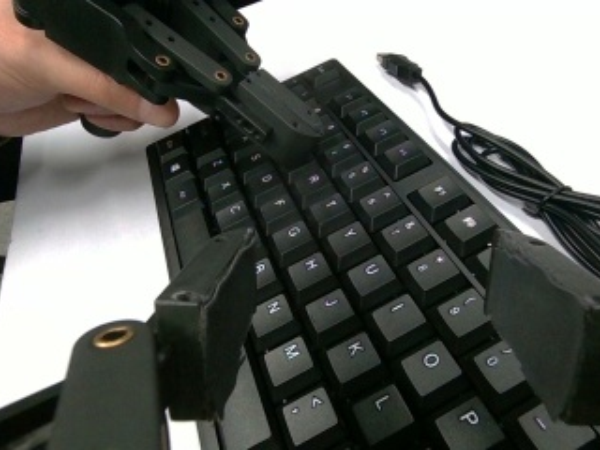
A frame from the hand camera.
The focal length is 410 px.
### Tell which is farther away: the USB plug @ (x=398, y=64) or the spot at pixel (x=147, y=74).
The USB plug @ (x=398, y=64) sits farther back.

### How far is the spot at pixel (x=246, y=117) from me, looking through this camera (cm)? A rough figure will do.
That's 18 cm.

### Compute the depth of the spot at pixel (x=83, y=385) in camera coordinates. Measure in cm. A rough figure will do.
6 cm, roughly.

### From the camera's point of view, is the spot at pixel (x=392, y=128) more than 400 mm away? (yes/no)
no

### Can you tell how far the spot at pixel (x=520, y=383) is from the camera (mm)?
About 108 mm from the camera.

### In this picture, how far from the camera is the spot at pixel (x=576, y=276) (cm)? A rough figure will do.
About 7 cm from the camera.

